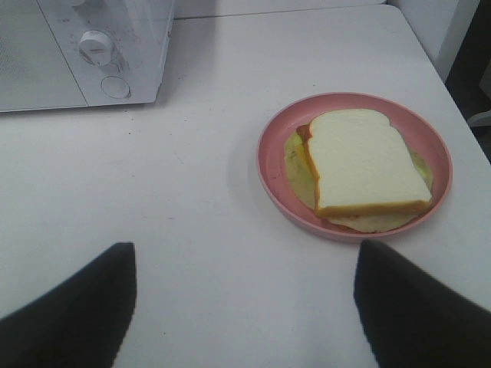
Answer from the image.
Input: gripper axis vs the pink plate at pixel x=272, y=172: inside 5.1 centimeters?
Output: No
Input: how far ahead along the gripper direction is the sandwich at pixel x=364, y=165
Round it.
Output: 26 centimeters
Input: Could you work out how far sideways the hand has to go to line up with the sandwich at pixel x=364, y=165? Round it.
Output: Right by 13 centimeters
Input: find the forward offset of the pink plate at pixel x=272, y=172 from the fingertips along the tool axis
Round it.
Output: 31 centimeters
